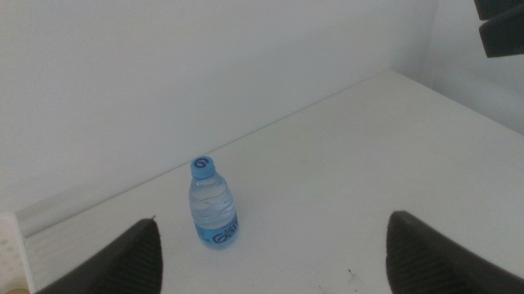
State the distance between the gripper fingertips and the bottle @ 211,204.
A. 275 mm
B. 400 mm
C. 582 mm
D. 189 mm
B
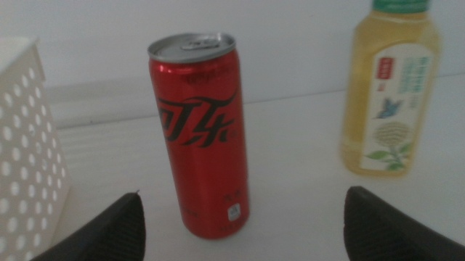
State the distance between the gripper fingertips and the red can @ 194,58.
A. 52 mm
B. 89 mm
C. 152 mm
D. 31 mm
B
